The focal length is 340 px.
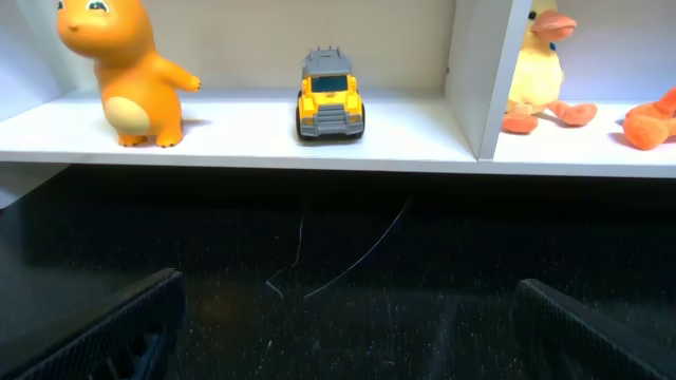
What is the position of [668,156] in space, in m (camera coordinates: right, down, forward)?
(0.274, -0.028, 0.276)

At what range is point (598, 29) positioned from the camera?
1.206 ft

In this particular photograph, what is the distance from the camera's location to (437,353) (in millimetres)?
239

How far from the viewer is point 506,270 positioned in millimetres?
302

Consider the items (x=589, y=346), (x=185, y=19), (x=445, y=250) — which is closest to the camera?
(x=589, y=346)

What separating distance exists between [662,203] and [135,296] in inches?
19.90

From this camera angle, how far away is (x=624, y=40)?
1.220ft

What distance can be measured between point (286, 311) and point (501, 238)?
0.720 ft

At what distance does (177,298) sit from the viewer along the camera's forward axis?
96 mm

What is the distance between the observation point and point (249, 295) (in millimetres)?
288

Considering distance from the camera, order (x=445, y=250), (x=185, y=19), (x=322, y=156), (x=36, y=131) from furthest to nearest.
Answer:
1. (x=185, y=19)
2. (x=36, y=131)
3. (x=445, y=250)
4. (x=322, y=156)

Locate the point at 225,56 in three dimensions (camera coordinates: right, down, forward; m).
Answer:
(-0.140, -0.179, 0.455)

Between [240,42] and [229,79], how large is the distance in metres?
0.053

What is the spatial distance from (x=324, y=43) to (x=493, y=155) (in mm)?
258

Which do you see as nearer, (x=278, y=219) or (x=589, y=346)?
(x=589, y=346)

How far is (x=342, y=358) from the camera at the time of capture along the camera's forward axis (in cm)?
23.8

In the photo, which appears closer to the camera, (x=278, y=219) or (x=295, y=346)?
(x=295, y=346)

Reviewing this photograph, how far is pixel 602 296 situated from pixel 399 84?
315mm

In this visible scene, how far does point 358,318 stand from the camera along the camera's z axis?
0.873 feet

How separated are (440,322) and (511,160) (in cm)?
14.4

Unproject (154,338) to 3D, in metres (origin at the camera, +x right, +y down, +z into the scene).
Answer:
(-0.044, 0.037, 0.086)

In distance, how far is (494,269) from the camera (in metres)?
0.303

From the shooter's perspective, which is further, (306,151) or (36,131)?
(36,131)
